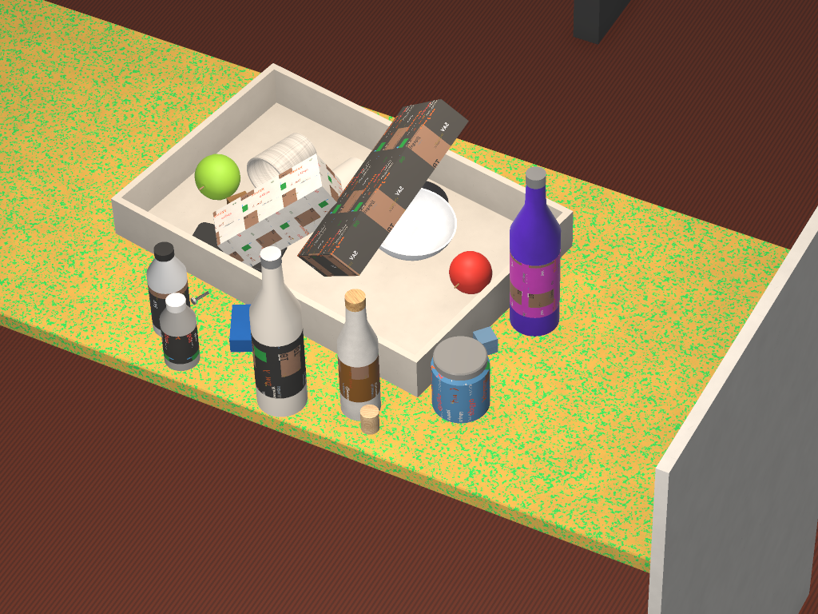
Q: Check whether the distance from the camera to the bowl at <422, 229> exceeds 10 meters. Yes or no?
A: No
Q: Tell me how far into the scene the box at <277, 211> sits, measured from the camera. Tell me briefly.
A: Maybe 4.45 meters.
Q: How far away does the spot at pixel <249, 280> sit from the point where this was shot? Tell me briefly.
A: Around 4.45 meters.
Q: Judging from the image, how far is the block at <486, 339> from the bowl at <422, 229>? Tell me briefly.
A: That's roughly 0.26 meters.
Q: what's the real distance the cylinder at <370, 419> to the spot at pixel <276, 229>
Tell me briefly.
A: That's roughly 0.38 meters.
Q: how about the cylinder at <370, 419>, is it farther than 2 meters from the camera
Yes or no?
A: Yes
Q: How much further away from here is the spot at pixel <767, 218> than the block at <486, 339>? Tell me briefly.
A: 1.38 meters farther.
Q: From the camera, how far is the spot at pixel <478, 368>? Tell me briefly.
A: It's about 4.24 meters away.
